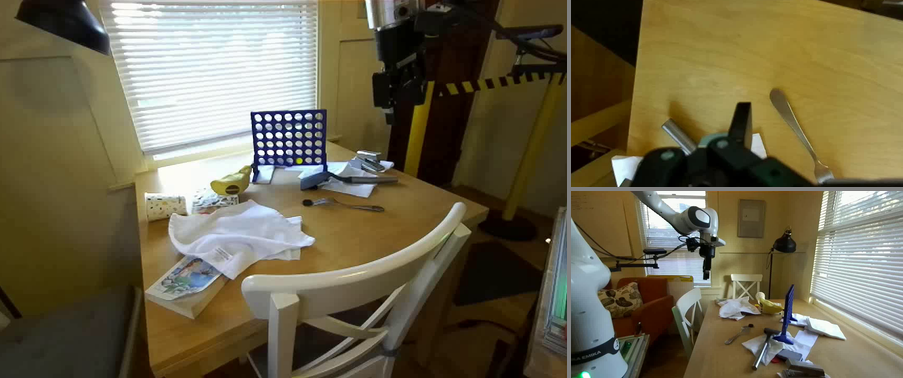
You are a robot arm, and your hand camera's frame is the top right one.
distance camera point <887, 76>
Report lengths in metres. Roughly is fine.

Approximately 0.41 m.

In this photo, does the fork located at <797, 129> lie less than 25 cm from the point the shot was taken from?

No.

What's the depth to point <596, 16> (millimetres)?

The depth is 1398 mm.

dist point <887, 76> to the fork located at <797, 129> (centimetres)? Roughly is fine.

Just about 16 cm.

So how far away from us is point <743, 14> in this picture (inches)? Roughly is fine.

Looks like 18 in.

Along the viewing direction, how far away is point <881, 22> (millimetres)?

I'd estimate 395 mm.

